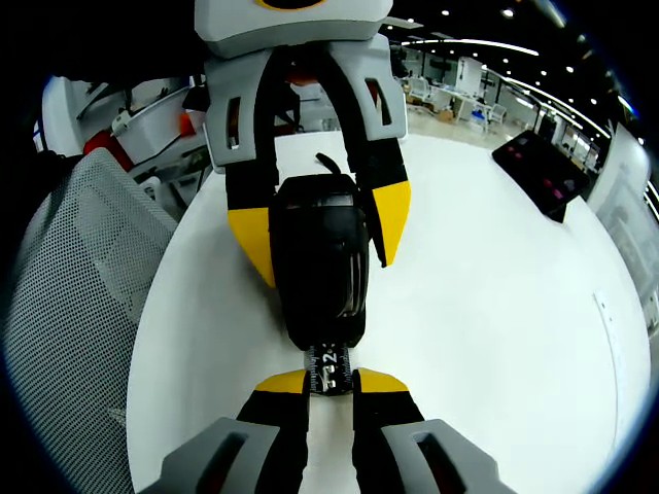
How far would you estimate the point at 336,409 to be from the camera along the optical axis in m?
0.112

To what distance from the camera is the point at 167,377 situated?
115mm

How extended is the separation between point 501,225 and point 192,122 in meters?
1.178

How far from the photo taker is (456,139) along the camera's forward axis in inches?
87.50

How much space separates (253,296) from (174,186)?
4.897ft

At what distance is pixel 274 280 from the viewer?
116mm

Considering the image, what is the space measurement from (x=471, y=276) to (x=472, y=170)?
0.237 meters

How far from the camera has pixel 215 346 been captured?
5.33 inches

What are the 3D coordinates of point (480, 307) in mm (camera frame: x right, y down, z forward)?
(123, 38, 147)

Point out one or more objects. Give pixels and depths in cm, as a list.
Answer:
- blade [326, 366]: 11.5 cm
- case [320, 262]: 9.4 cm

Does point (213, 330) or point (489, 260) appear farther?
point (489, 260)

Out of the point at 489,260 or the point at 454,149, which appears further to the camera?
the point at 454,149

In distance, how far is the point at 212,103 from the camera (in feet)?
0.249

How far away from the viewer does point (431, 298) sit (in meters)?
0.155

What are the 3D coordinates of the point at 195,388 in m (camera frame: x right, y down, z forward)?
(-0.098, 0.091, 0.114)

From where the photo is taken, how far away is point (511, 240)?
0.191 metres

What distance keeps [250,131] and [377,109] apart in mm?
61

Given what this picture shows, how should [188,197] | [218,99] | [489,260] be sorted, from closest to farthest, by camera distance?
[218,99] < [489,260] < [188,197]
